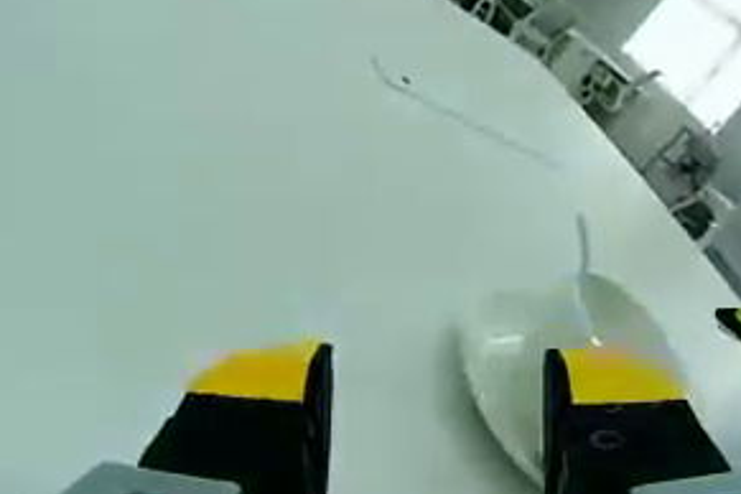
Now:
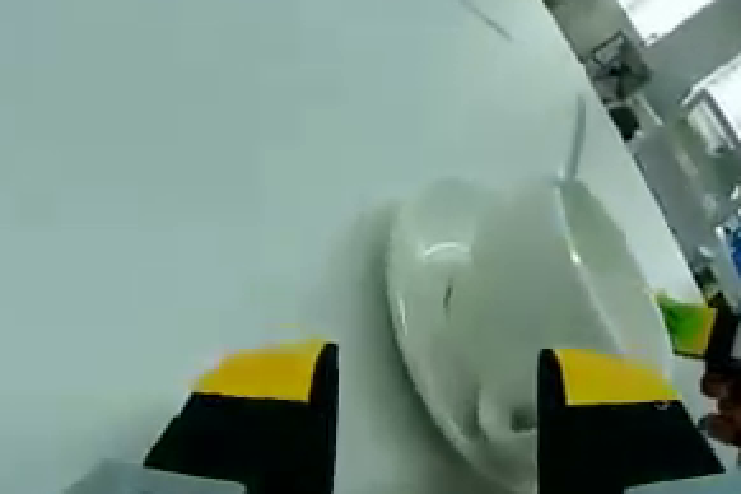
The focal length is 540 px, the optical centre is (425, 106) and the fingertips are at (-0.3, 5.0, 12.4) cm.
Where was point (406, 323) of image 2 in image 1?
[487, 408]
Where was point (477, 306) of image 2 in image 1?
[534, 383]
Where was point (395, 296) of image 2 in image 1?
[478, 392]
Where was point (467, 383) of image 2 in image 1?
[535, 439]
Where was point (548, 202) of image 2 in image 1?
[571, 295]
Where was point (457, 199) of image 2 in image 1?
[508, 307]
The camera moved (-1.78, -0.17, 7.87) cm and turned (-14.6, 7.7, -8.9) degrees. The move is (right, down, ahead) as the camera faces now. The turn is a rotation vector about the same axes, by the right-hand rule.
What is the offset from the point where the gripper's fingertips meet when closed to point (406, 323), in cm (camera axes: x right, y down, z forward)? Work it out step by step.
Match in image 1: (487, 408)
Lens distortion: too large to triangulate
Depth by eye ~ 17.0 cm
Right of the camera ~ -0.6 cm
Down from the camera ~ 7.2 cm
Offset = (right, down, depth) - fingertips = (-0.6, 7.2, 17.0) - (-0.3, 5.0, 12.4) = (-0.3, 2.2, 4.6) cm
Between the fingers? no
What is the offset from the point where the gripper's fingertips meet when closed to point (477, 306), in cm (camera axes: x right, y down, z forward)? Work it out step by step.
Match in image 1: (534, 383)
Lens distortion: too large to triangulate
Depth by eye ~ 17.8 cm
Right of the camera ~ 1.8 cm
Down from the camera ~ 7.0 cm
Offset = (right, down, depth) - fingertips = (1.8, 7.0, 17.8) - (-0.3, 5.0, 12.4) = (2.1, 2.0, 5.4) cm
Between the fingers? no
